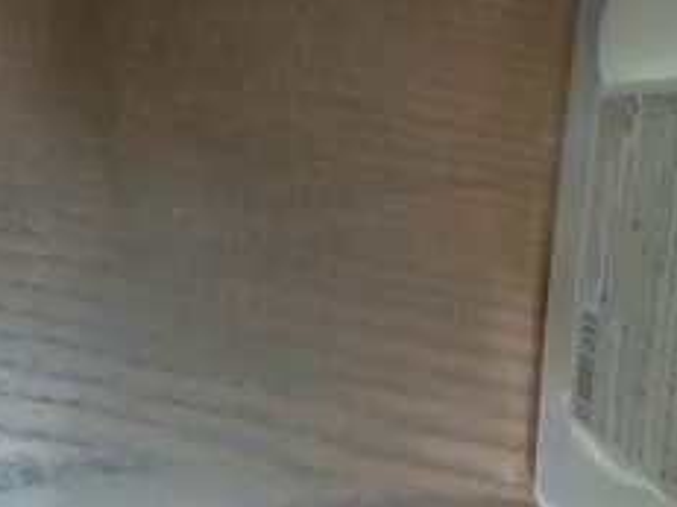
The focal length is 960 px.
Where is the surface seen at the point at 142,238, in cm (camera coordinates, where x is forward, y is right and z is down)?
(24.1, -5.1, -0.4)

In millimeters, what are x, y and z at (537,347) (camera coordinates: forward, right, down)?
(271, 53, 26)

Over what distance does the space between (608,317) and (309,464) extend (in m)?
0.086

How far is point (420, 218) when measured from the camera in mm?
258

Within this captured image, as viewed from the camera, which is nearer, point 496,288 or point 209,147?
point 209,147

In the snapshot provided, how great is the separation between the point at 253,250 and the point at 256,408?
0.043 metres

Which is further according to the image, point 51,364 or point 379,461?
point 379,461

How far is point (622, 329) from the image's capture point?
0.226 m

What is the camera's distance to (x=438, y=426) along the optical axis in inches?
10.52

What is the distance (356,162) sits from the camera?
0.825ft

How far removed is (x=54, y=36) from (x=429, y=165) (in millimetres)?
101

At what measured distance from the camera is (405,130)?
0.832 feet

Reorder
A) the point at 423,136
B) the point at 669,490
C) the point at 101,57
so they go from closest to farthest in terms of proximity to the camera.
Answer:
1. the point at 669,490
2. the point at 101,57
3. the point at 423,136

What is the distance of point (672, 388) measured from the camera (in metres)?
0.196

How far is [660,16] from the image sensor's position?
226mm

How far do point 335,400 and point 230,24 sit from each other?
10.2 cm

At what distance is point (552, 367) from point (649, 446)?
6.4 cm

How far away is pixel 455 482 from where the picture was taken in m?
0.271

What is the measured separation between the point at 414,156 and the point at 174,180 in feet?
0.206

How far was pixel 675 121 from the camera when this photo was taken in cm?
21.5

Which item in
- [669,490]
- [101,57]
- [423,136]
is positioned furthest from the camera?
[423,136]

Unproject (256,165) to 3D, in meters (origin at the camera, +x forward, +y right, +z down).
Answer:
(0.245, -0.022, -0.022)

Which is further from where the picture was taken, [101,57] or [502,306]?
[502,306]
